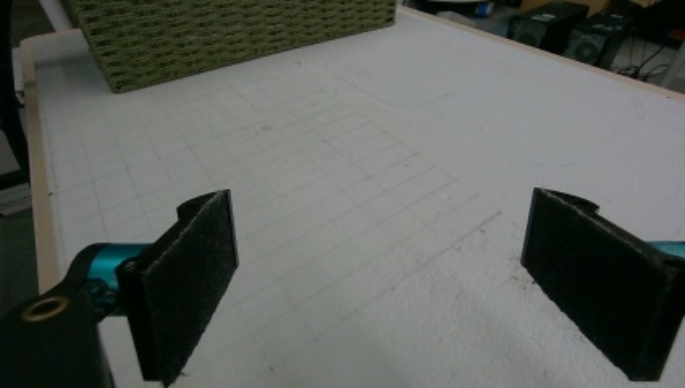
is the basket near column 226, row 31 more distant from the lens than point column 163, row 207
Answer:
Yes.
